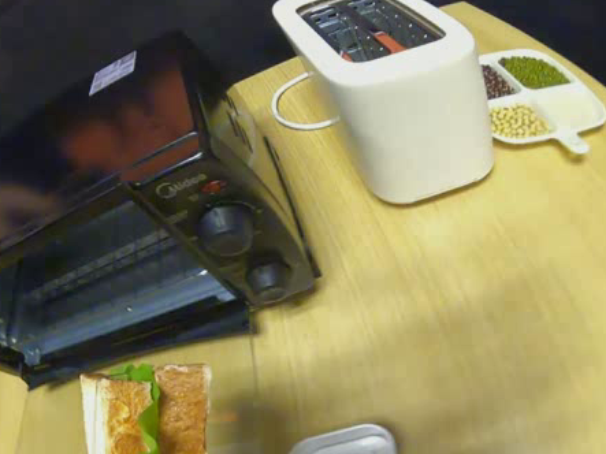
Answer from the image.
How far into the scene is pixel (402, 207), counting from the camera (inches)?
15.7 in.
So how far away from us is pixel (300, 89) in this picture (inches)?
23.4 in.
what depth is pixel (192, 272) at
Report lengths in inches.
14.7 in.
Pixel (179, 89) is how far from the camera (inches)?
10.6 in.
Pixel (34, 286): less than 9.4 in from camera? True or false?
False.
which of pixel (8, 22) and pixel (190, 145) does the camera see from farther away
Pixel (8, 22).
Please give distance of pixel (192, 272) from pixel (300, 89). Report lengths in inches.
14.1 in.
